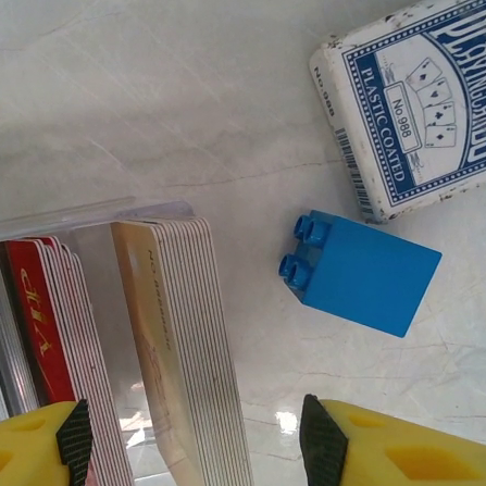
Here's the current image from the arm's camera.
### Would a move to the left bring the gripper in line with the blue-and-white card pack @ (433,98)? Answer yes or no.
no

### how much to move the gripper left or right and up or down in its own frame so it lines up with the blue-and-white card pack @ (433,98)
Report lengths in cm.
right: 8.1 cm; up: 5.9 cm

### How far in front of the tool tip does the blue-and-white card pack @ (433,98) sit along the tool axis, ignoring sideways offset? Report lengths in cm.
about 8.5 cm

